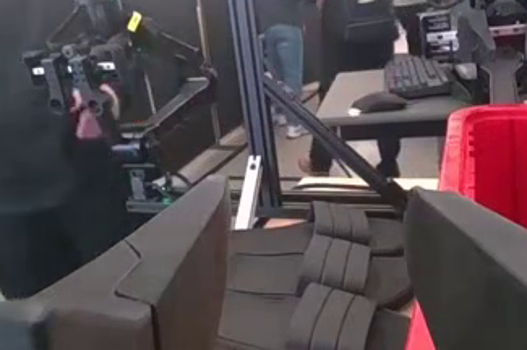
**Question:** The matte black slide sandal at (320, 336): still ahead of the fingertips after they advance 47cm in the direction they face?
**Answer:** no

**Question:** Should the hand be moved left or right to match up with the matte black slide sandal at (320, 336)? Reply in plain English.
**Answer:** The lateral correction needed for the matte black slide sandal at (320, 336) is to the right.

